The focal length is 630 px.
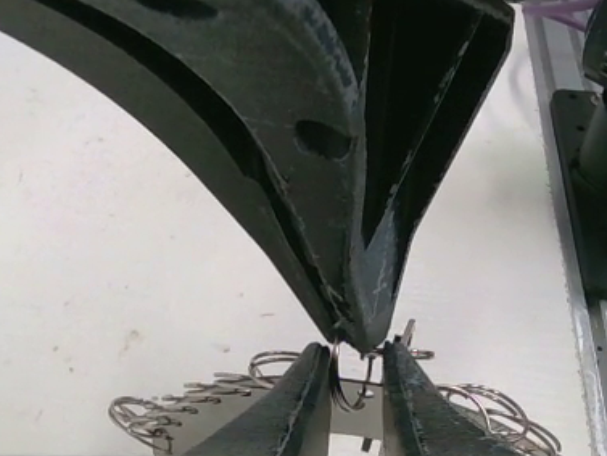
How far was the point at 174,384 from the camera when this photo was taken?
31.7 centimetres

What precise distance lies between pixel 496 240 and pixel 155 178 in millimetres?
222

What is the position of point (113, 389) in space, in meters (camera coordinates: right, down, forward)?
(-0.094, 0.080, 0.316)

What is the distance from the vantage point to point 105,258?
37.6 cm

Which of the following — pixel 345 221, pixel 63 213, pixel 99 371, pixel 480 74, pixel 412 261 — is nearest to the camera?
pixel 345 221

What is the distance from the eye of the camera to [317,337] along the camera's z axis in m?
0.33

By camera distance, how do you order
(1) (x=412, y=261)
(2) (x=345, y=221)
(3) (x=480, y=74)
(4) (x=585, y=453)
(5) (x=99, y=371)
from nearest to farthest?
(2) (x=345, y=221) → (3) (x=480, y=74) → (4) (x=585, y=453) → (5) (x=99, y=371) → (1) (x=412, y=261)

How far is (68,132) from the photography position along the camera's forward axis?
458mm

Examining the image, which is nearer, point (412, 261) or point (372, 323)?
point (372, 323)

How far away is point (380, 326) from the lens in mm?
146

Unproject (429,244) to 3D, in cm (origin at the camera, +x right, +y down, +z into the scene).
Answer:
(7.6, 1.0, 37.9)

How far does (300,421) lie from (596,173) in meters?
0.35

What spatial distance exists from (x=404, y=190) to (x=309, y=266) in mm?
30

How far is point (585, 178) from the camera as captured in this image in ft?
1.30

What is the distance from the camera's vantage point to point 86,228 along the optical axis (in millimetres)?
394

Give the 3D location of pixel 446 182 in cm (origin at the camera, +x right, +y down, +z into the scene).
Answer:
(9.5, -3.0, 41.7)

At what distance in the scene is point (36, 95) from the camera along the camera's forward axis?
1.605 feet

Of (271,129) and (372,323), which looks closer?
(271,129)

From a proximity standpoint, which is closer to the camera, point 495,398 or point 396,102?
point 396,102

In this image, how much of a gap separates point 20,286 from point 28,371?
59 millimetres

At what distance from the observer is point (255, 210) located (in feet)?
0.38

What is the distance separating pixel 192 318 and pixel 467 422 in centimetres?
26.7

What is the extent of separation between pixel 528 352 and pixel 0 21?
0.992 ft
